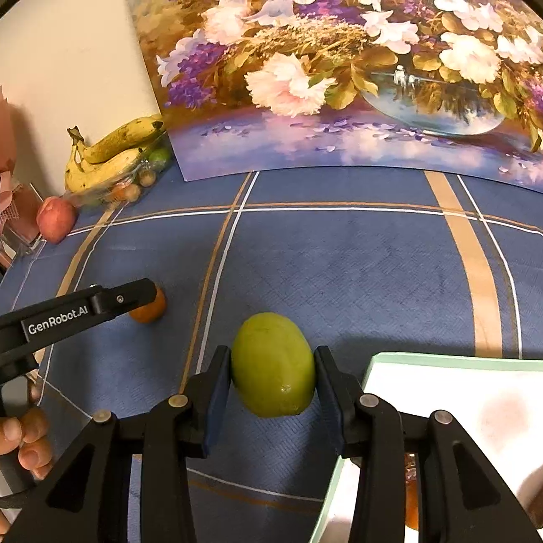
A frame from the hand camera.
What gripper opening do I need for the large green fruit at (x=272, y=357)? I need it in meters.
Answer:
Just about 0.034 m.
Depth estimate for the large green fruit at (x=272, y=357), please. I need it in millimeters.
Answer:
I'd say 97 mm.
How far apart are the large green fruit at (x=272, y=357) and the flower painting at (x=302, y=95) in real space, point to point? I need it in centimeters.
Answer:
My estimate is 24.1 cm.
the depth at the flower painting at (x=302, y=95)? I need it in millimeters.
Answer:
Approximately 199 mm.
